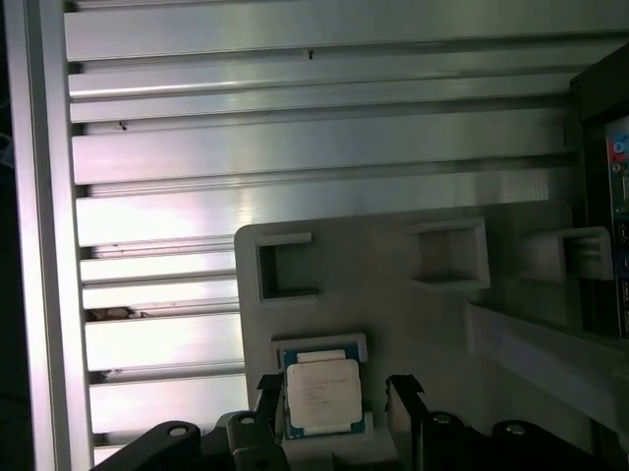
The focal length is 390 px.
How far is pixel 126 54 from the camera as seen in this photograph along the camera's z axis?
24.7 centimetres

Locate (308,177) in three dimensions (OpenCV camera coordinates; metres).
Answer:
(-0.004, -0.041, 0.251)

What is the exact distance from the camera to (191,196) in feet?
0.810

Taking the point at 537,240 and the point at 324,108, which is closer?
the point at 537,240

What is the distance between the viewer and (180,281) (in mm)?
247

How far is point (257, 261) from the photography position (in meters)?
0.204

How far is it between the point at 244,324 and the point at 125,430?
10.4cm

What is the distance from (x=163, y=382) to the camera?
24.6cm

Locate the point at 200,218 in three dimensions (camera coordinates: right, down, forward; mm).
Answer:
(-72, -14, 247)

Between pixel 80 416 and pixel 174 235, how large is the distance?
12.9cm

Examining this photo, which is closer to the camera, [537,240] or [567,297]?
[537,240]

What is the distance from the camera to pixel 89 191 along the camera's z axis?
24.9 cm

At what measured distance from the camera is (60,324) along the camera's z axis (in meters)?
0.244

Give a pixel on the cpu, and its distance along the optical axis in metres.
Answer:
[321,392], 0.227 metres

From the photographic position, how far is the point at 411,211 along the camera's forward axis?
0.245 metres

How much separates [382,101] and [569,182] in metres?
0.133

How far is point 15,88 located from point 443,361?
323 mm
